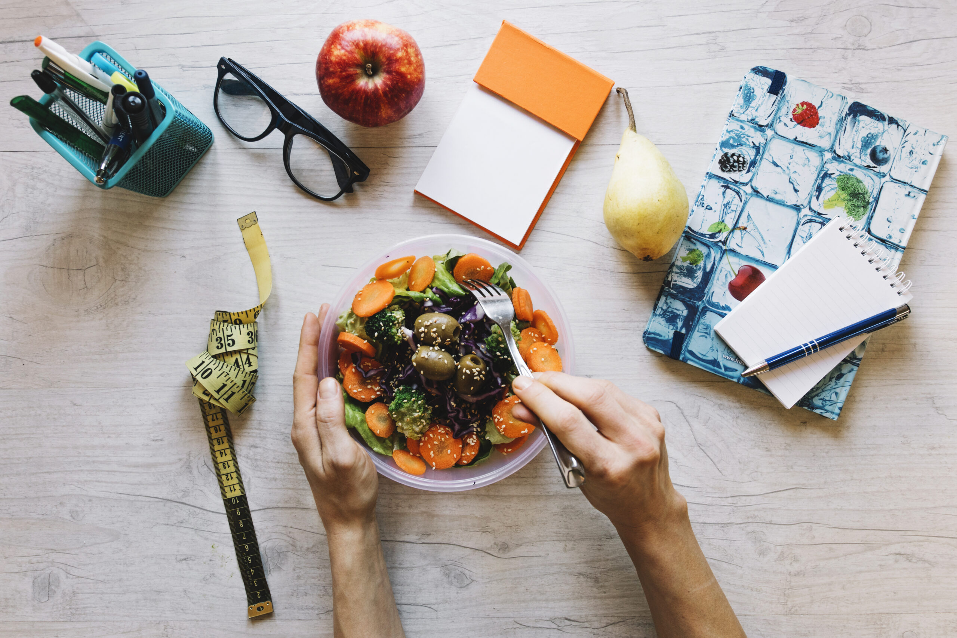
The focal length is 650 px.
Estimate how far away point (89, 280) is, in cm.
50.1
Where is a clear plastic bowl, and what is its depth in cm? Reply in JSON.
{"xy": [539, 299], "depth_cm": 48.7}
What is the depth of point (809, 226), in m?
0.48
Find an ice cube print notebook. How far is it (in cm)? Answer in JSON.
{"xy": [785, 209], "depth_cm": 48.3}
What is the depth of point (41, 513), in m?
0.50
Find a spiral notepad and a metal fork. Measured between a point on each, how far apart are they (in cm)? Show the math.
Spiral notepad: pixel (814, 306), depth ≈ 47.6 cm
Metal fork: pixel (503, 320), depth ≈ 42.9 cm
Gap across the image ≈ 23.0 cm
Depth gap = 47.6 − 42.9 = 4.7 cm
Distance = √(gap across the image² + depth gap²) = √(23.0² + 4.7²) = 23.5 cm
